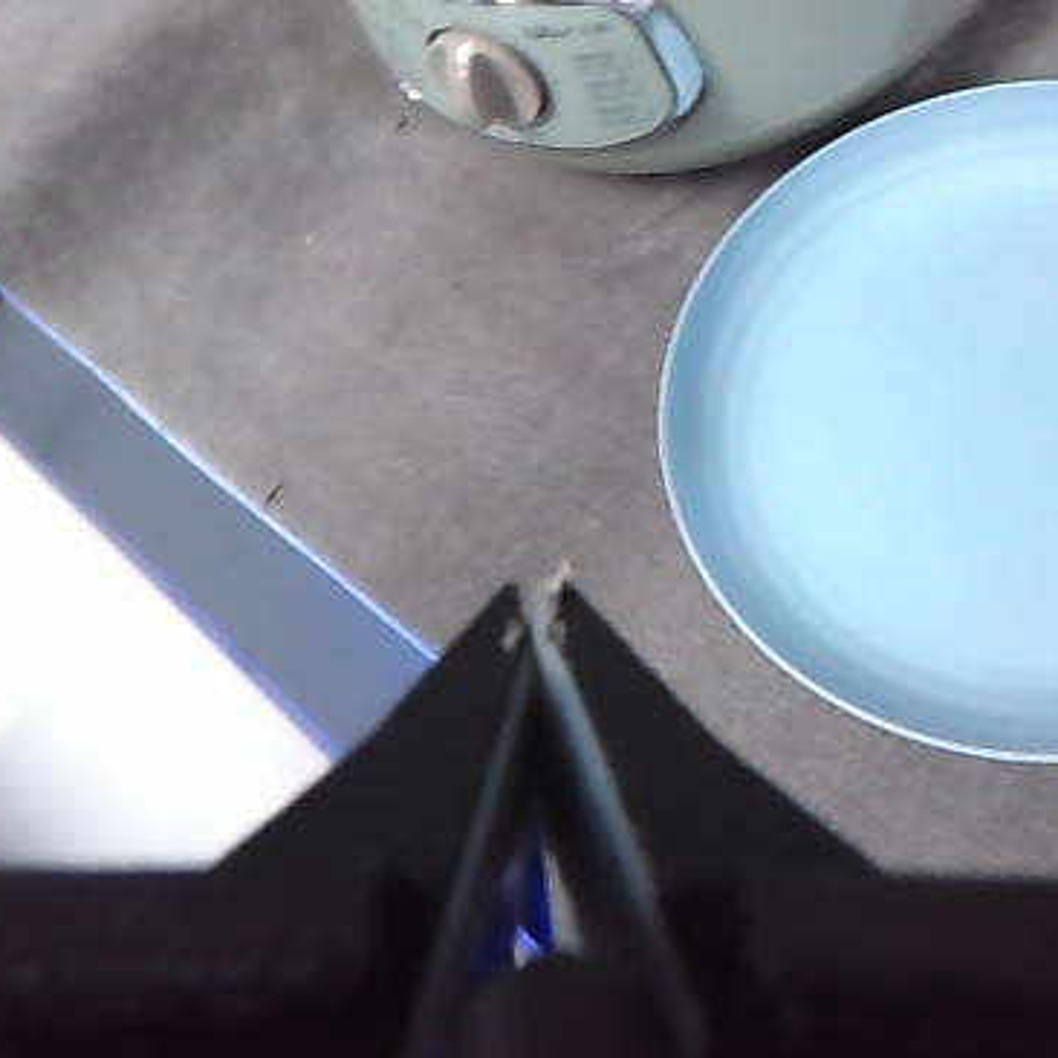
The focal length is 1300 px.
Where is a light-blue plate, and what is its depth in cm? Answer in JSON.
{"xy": [1050, 385], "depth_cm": 37.5}
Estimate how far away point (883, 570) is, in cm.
36.9
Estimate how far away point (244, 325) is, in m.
0.510
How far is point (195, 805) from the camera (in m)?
0.427
